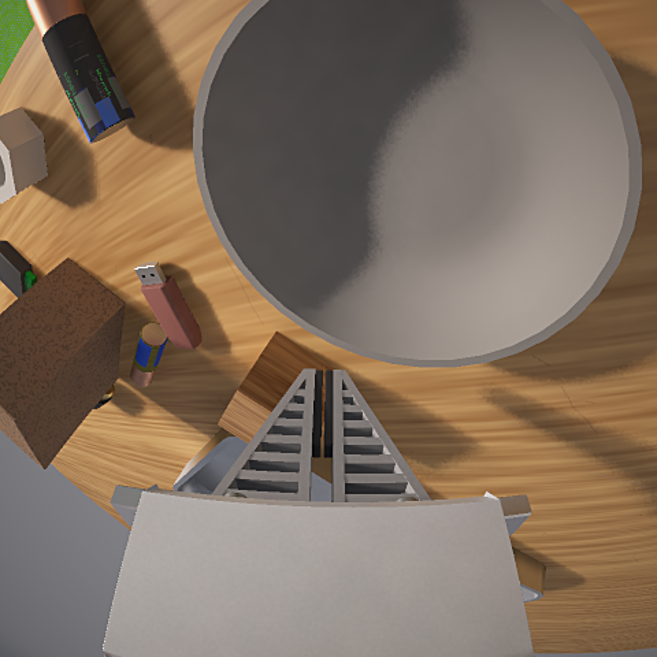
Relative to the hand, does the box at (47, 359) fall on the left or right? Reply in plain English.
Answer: I'm going with left.
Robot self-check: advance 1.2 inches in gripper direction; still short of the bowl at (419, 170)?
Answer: No
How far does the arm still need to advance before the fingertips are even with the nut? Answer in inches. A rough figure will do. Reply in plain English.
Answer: 2 inches or so.
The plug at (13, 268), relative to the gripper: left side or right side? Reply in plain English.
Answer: The plug at (13, 268)? left.
